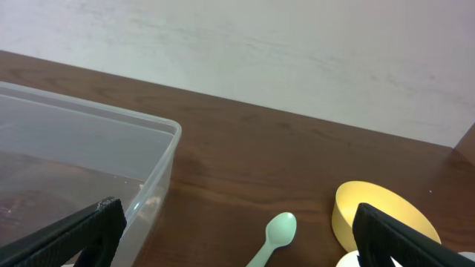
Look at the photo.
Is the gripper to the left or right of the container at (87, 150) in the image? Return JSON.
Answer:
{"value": "right"}
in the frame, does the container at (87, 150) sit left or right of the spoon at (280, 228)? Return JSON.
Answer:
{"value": "left"}
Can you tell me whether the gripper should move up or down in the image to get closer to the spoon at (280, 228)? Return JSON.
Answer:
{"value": "down"}
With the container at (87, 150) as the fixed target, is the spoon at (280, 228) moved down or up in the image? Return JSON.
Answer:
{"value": "up"}
